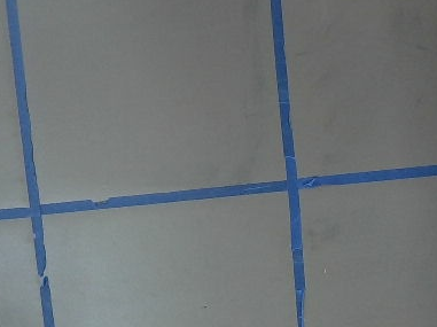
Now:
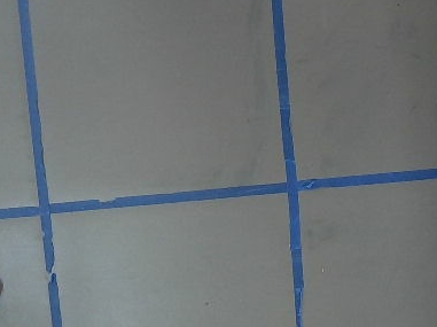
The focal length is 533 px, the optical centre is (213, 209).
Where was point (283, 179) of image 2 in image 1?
[284, 177]
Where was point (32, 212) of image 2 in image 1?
[23, 214]
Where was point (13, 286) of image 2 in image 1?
[3, 290]
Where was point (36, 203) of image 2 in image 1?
[26, 204]
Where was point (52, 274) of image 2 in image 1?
[44, 278]
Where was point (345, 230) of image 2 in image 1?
[348, 229]
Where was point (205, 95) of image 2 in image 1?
[202, 90]
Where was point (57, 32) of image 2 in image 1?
[47, 26]
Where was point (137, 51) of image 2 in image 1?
[129, 44]
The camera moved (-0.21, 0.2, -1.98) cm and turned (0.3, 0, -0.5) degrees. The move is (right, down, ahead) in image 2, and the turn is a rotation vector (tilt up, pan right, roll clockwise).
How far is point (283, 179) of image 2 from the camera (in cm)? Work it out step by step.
Same point in image 1: (284, 177)
Lens distortion: small
Corrected for the turn = (284, 177) rotated by (-0.3, 0, 0.5) degrees = (284, 180)
Parallax in x = 284 − 283 = 1 px, too small to triangulate
Estimated depth ≈ 51.9 cm
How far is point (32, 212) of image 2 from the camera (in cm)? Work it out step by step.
Same point in image 1: (23, 214)
Lens distortion: small
Corrected for the turn = (23, 214) rotated by (-0.3, 0, 0.5) degrees = (23, 215)
Parallax in x = 23 − 32 = -9 px, too small to triangulate
Estimated depth ≈ 52.2 cm
